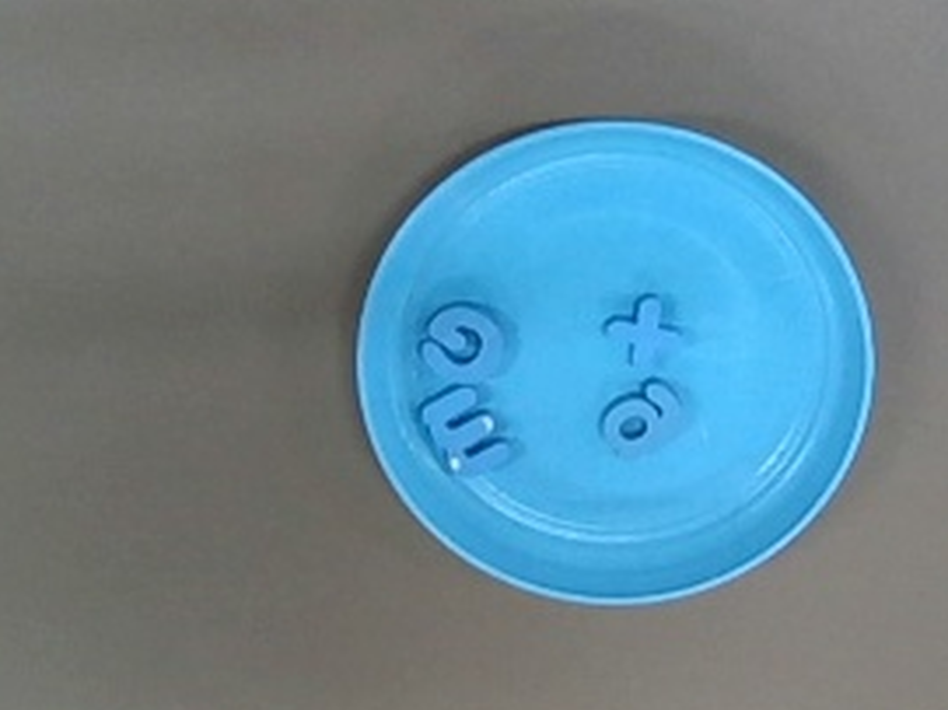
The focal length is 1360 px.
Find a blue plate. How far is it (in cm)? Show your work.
Pixel: (610, 358)
Edges: (358, 363), (872, 363)
Size in pixels = 872 - 358 = 514 px
Real size ≈ 19.7 cm
Distance = focal length × real size / size in pixels = 1360 × 19.7 / 514 = 52.1 cm
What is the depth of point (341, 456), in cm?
55.6
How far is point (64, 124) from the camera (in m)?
0.518
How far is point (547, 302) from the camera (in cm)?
53.3
